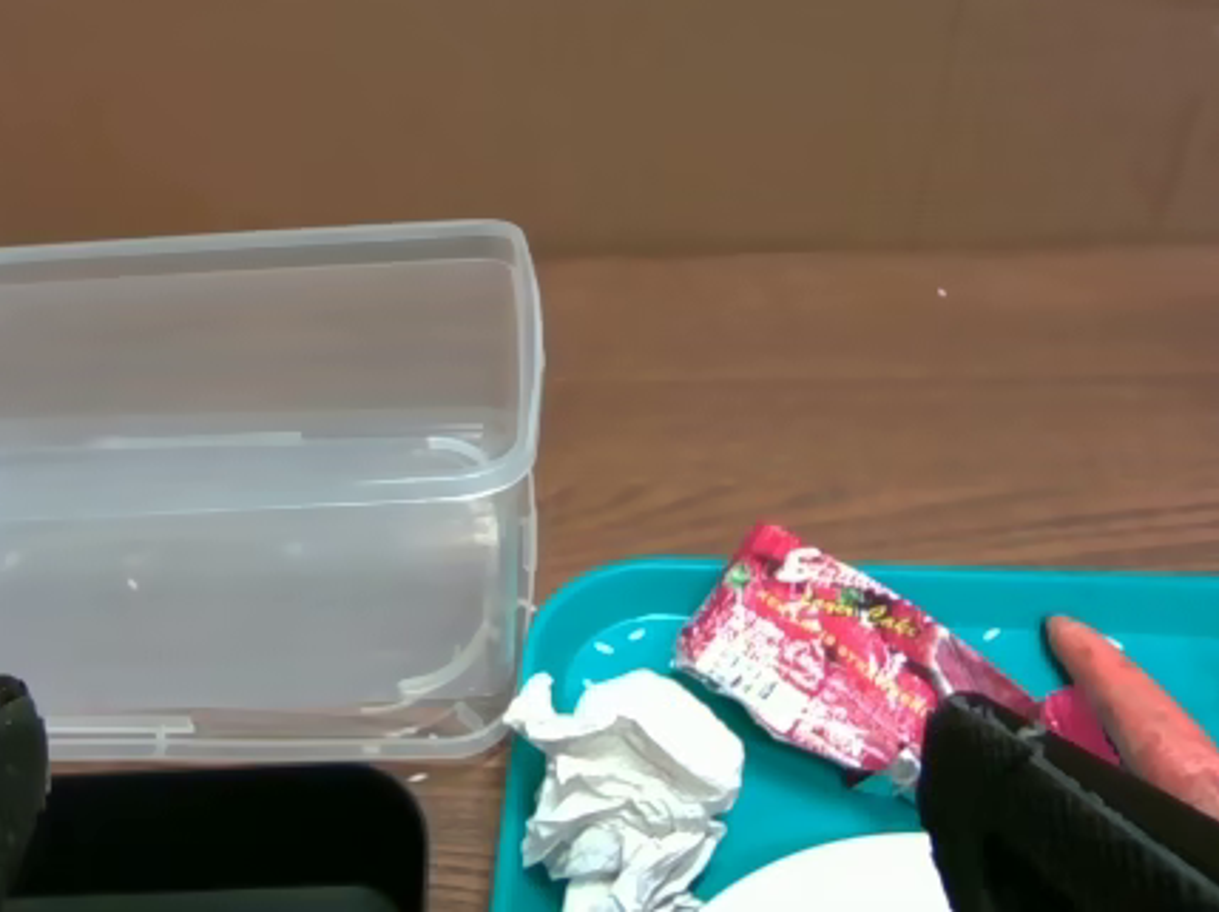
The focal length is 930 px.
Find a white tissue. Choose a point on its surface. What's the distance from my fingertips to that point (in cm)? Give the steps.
Where the fingertips would meet: at (476, 730), depth ≈ 9.5 cm
White tissue: at (643, 754), depth ≈ 24.5 cm
Ahead = object depth − fingertip depth = 24.5 − 9.5 = 15.0 cm
Right of the fingertips ≈ 4.3 cm
Down from the fingertips ≈ 6.0 cm
Straight-line distance = √(ahead² + right² + down²) = √(15.0² + 4.3² + 6.0²) = 16.7 cm
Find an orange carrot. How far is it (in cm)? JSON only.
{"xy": [1174, 757], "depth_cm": 24.6}
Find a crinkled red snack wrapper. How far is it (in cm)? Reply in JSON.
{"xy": [808, 640], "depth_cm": 29.2}
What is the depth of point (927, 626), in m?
0.288
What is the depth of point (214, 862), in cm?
25.0
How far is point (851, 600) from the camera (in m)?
0.300
